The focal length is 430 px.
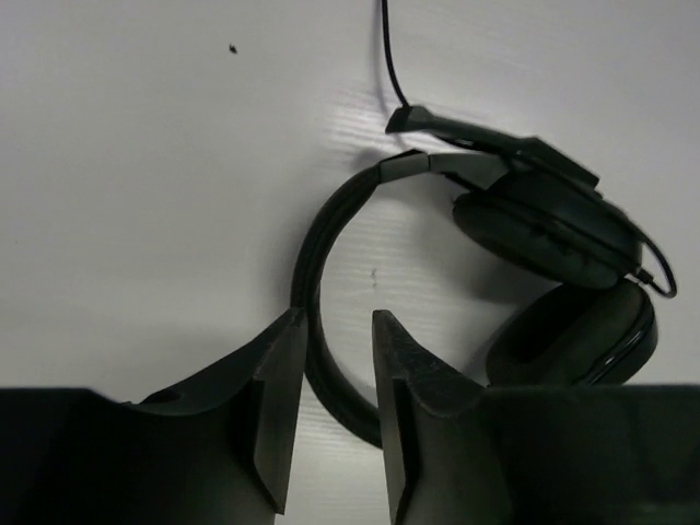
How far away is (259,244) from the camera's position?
231mm

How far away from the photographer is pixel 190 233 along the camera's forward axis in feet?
0.736

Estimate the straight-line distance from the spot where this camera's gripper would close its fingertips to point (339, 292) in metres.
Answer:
0.091

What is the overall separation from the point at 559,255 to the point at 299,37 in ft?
0.568

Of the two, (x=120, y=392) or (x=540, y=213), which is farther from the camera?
(x=120, y=392)

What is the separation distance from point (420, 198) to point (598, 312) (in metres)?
0.108

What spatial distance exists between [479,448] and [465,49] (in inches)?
10.00

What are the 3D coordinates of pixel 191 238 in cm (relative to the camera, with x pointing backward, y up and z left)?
(-22.5, 1.6, 8.5)

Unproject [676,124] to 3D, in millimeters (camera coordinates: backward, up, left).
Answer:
(-270, 92, -206)

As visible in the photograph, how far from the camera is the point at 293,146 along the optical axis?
23.0cm

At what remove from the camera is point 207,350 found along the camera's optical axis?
230mm

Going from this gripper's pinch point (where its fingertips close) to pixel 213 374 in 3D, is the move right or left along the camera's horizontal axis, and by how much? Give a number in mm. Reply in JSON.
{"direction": "left", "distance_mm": 23}

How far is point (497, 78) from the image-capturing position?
0.812ft

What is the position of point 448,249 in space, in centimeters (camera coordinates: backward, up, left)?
(-25.0, 1.1, -5.6)

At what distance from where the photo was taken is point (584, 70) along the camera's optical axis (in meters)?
0.256

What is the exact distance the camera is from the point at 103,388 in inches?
8.74

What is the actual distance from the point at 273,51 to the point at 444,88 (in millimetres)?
96

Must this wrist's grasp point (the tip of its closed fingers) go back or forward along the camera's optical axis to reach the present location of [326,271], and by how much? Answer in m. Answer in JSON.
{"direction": "forward", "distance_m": 0.089}

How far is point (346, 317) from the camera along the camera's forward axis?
0.242 m

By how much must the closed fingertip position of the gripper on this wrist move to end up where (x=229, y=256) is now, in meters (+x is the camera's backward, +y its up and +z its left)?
(-0.079, 0.023, 0.060)

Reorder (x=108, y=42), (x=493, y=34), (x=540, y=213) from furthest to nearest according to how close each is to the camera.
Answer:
(x=493, y=34) → (x=108, y=42) → (x=540, y=213)

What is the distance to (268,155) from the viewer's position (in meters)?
0.229

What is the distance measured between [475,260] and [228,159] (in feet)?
0.495

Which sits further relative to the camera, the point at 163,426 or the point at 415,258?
the point at 415,258

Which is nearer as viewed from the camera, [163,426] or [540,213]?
[163,426]

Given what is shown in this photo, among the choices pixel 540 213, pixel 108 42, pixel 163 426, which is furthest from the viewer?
pixel 108 42

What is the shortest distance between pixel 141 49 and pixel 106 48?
1.6 centimetres
